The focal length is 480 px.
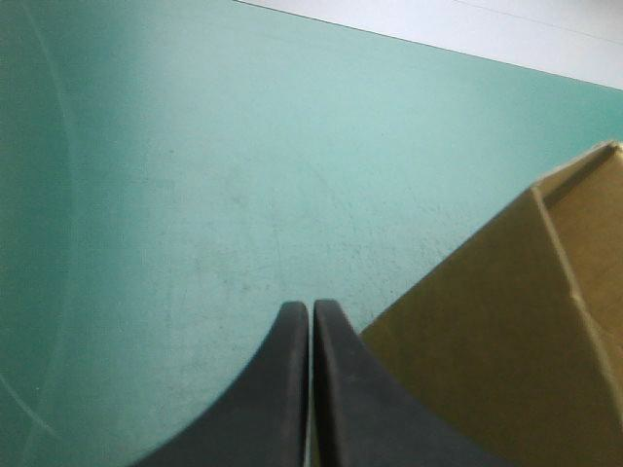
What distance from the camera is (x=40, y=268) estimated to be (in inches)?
13.63

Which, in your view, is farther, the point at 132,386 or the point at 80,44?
the point at 80,44

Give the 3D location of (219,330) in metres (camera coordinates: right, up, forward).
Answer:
(-0.066, -0.091, 0.362)

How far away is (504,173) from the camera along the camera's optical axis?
1.927 ft

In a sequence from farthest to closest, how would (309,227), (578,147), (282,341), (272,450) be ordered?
(578,147) > (309,227) > (282,341) > (272,450)

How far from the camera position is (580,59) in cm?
84.3

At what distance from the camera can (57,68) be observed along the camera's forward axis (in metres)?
0.453

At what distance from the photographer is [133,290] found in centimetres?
35.9

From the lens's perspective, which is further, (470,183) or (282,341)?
(470,183)

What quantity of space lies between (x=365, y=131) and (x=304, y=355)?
0.476 meters

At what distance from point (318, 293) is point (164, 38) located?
0.327 meters

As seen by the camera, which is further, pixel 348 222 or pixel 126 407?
pixel 348 222

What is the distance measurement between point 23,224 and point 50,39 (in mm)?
211

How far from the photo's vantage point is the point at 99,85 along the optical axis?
0.459 m

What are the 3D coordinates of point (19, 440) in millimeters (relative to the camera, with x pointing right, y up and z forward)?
(-170, -136, 286)

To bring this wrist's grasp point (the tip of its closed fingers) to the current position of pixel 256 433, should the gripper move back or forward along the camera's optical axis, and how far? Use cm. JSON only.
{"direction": "back", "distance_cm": 5.5}

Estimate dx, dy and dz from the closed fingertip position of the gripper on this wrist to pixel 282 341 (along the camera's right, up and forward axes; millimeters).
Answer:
(-6, 6, -26)

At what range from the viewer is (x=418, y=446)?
6.1 cm

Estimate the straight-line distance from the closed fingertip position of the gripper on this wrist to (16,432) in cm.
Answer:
26.2

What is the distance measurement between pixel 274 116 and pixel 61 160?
21.1 centimetres

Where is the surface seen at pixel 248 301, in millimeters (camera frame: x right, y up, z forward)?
(-47, -73, 383)

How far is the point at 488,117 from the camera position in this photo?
2.116 ft

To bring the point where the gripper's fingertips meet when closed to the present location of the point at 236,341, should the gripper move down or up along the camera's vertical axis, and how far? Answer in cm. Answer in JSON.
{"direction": "down", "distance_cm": 6.8}

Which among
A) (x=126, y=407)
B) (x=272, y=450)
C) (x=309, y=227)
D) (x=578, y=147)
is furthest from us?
(x=578, y=147)

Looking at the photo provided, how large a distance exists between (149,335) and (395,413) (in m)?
0.307

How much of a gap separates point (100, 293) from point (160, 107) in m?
0.198

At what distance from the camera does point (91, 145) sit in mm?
418
